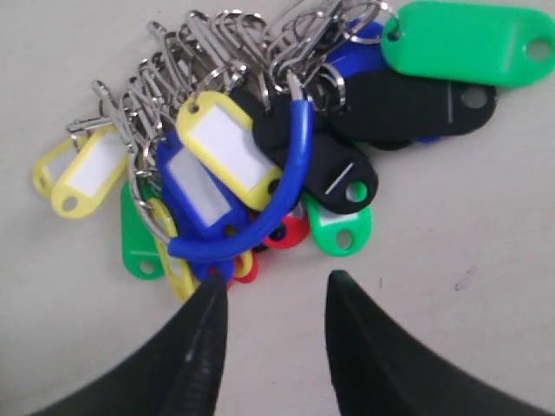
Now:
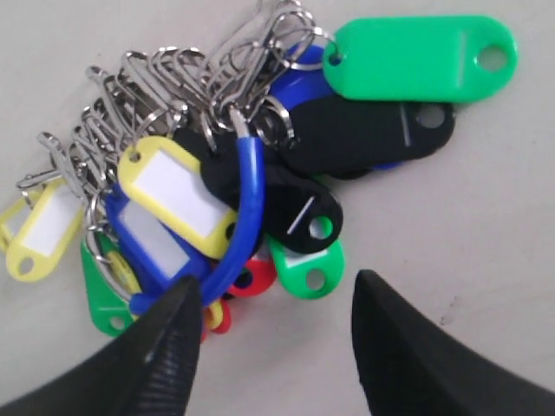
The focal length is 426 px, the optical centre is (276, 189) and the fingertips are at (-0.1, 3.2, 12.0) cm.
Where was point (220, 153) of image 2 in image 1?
[273, 114]
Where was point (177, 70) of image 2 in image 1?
[239, 32]
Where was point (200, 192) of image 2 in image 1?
[249, 148]
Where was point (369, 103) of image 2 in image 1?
[420, 80]
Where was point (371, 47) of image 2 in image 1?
[429, 27]
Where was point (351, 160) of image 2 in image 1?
[395, 131]
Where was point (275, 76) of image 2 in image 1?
[333, 46]
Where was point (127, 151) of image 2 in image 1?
[186, 102]
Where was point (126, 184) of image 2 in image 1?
[182, 132]
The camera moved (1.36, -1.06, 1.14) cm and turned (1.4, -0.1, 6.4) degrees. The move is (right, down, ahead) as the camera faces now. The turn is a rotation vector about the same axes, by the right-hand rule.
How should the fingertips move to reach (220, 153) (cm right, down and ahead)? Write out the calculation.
Same point in image 1: (273, 114)
Lens distortion: small
Corrected for the turn = (273, 114) rotated by (-1.4, 0.1, -6.4) degrees = (266, 125)
Disparity in x = 266 - 220 = 46 px
Pixels from centre = 266 - 276 = -10 px
Depth = (focal length * move right - pixels from centre * move ahead) / disparity = (426 * 1.36 - (-10) * 1.14) / 46 = (579.36 - (-11.4)) / 46 = 590.76 / 46 = 12.8 cm
Right of the camera = (x - centre x) * depth / focal length = (220 - 276) * 12.8 / 426 = -1.7 cm
Down from the camera = (y - centre y) * depth / focal length = (153 - 189) * 12.8 / 426 = -1.1 cm
From the fingertips = (right, down, depth) - fingertips = (-1.7, -1.1, 12.8) - (-0.1, 3.2, 12.0) = (-1.6, -4.3, 0.8) cm
Is that point where the fingertips would close? no
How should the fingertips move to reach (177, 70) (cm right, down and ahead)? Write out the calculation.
Same point in image 1: (239, 32)
Lens distortion: small
Corrected for the turn = (239, 32) rotated by (-1.4, 0.1, -6.4) degrees = (224, 49)
Disparity in x = 224 - 177 = 47 px
Pixels from centre = 224 - 276 = -52 px
Depth = (focal length * move right - pixels from centre * move ahead) / disparity = (426 * 1.36 - (-52) * 1.14) / 47 = (579.36 - (-59.28)) / 47 = 638.64 / 47 = 13.6 cm
Right of the camera = (x - centre x) * depth / focal length = (177 - 276) * 13.6 / 426 = -3.2 cm
Down from the camera = (y - centre y) * depth / focal length = (70 - 189) * 13.6 / 426 = -3.8 cm
From the fingertips = (right, down, depth) - fingertips = (-3.2, -3.8, 13.6) - (-0.1, 3.2, 12.0) = (-3.1, -7.0, 1.6) cm
Is that point where the fingertips would close? no
